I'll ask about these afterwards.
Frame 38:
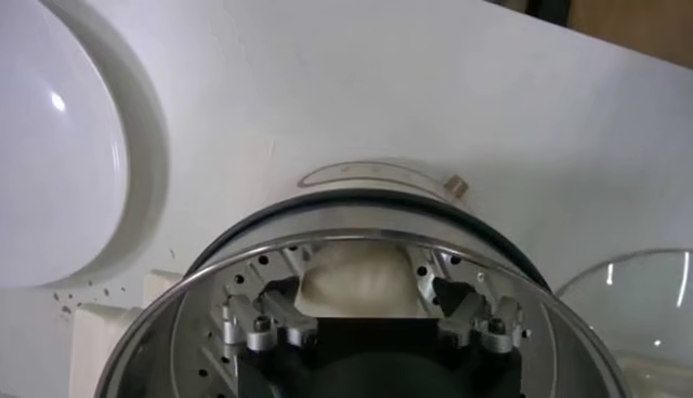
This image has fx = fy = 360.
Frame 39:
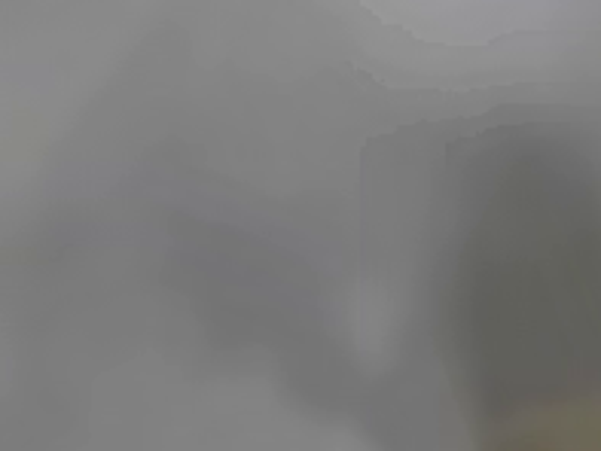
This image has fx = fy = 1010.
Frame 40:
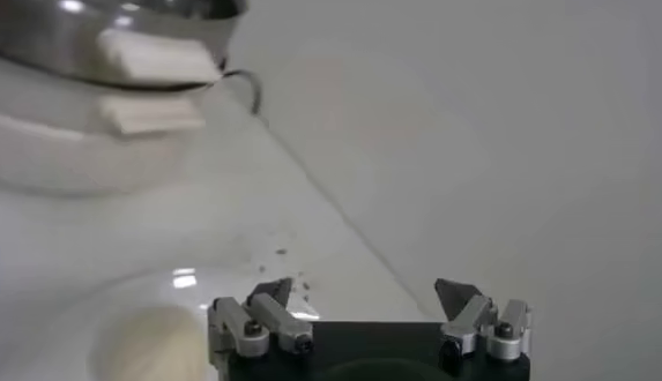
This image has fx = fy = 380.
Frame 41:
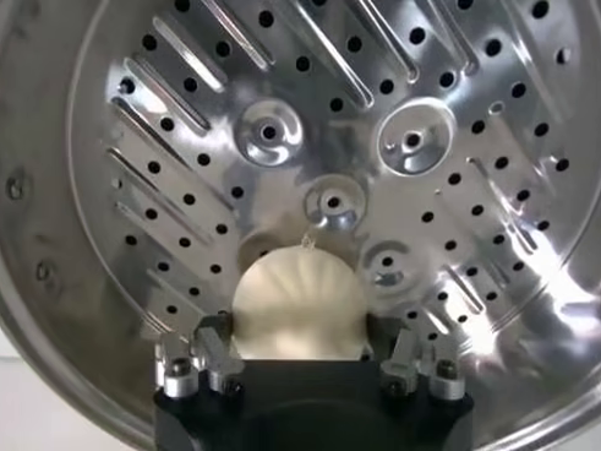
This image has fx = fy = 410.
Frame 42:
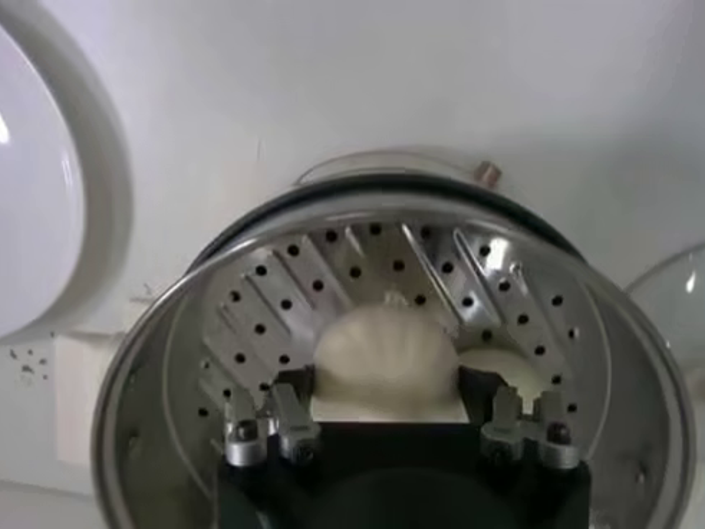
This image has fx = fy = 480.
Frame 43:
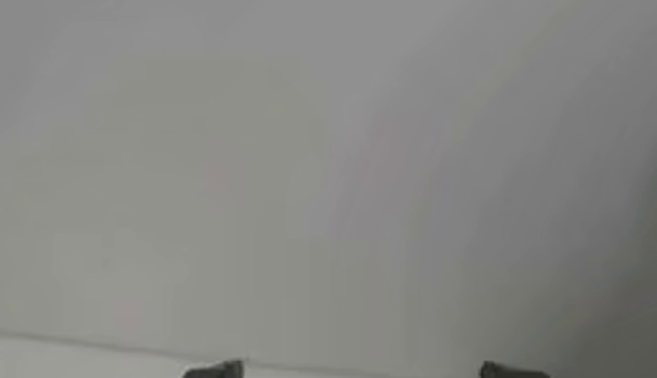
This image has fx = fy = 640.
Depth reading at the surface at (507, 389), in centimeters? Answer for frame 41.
about 23.2 cm
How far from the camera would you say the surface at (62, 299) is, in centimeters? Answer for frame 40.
about 31.2 cm
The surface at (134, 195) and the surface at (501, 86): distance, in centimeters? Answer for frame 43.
about 37.1 cm
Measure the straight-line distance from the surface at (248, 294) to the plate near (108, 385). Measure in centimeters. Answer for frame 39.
about 4.1 cm
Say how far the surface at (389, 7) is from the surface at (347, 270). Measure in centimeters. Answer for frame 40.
about 35.7 cm
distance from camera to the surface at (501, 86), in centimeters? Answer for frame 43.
about 59.3 cm
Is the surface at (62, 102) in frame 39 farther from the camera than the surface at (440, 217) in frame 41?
yes
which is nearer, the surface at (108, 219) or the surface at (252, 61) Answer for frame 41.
the surface at (252, 61)
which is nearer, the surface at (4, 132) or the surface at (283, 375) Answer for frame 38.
the surface at (283, 375)
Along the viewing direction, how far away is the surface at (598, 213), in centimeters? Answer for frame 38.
about 37.2 cm
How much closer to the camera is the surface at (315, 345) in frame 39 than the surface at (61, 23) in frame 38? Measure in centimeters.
4.1 cm
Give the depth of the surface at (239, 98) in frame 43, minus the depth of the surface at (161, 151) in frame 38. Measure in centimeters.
25.9 cm
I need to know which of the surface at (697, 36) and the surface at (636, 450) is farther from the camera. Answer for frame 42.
the surface at (697, 36)
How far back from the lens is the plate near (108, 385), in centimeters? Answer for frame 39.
about 27.1 cm
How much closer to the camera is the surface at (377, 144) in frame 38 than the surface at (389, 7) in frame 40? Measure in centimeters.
16.5 cm
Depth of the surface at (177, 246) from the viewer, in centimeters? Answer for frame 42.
about 41.5 cm
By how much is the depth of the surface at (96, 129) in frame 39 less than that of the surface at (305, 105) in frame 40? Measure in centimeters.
36.8 cm
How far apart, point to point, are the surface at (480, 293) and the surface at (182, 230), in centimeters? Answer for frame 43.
about 30.2 cm
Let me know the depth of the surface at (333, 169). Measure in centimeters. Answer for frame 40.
about 62.0 cm
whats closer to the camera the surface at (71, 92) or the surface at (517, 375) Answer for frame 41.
the surface at (71, 92)
